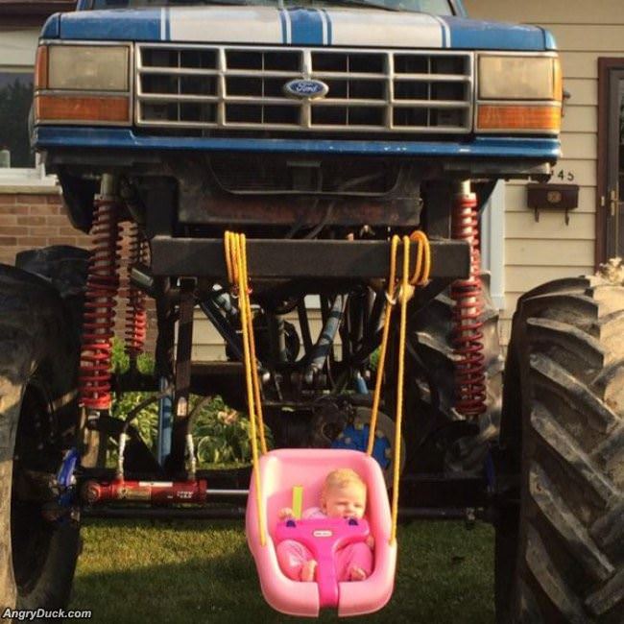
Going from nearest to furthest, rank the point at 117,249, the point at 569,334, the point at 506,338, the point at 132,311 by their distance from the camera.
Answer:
the point at 569,334 → the point at 117,249 → the point at 132,311 → the point at 506,338

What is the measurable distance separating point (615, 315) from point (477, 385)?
1.92ft

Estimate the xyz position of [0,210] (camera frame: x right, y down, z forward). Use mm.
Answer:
(-2629, -855, 9867)

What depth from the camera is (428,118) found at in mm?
3576

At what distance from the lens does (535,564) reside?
3223mm

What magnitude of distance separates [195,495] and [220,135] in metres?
1.13

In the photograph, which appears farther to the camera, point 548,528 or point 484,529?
point 484,529

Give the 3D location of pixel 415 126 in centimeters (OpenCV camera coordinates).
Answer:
(31, -57, 356)

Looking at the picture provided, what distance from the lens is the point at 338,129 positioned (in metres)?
3.51

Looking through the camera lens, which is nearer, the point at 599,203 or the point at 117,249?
the point at 117,249

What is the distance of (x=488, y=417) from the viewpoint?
15.8ft

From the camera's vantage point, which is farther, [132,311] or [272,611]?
[132,311]

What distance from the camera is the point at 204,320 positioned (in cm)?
998

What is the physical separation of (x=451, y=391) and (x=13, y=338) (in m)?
1.79

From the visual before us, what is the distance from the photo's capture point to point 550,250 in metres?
10.1

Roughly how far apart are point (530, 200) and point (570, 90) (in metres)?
0.98

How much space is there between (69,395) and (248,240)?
130 centimetres

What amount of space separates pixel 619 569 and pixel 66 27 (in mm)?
2205

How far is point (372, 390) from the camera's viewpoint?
554 centimetres

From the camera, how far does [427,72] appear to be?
11.6ft

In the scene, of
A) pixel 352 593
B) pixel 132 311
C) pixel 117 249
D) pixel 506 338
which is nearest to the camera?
pixel 352 593

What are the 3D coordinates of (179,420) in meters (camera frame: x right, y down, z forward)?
(-0.44, 0.36, 3.85)

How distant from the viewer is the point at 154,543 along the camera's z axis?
5867mm
